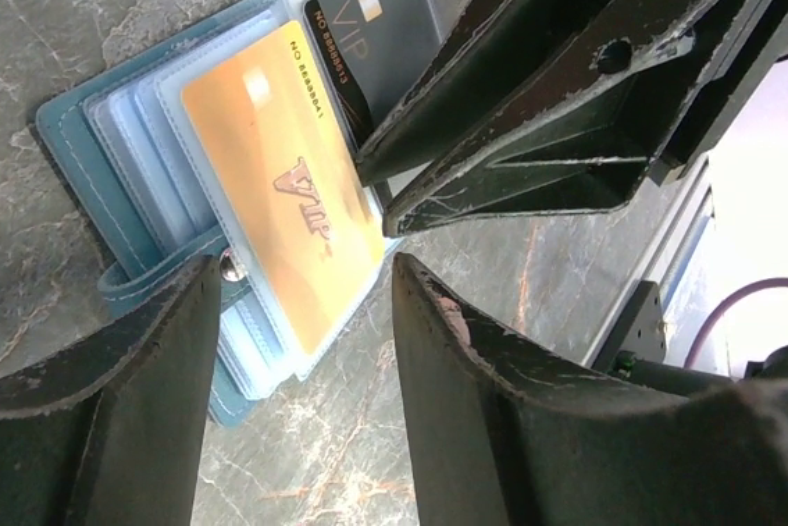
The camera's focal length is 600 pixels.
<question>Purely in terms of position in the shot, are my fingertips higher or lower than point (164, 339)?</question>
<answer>Higher.</answer>
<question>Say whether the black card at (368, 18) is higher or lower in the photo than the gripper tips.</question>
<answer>Higher.</answer>
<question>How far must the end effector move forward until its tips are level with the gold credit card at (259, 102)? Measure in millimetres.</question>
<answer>About 41 mm.</answer>
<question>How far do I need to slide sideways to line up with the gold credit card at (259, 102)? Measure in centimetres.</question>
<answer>Left 1.2 cm.</answer>
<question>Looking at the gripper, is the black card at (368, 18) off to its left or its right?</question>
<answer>Right.</answer>
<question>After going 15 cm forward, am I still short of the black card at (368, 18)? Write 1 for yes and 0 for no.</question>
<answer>0</answer>
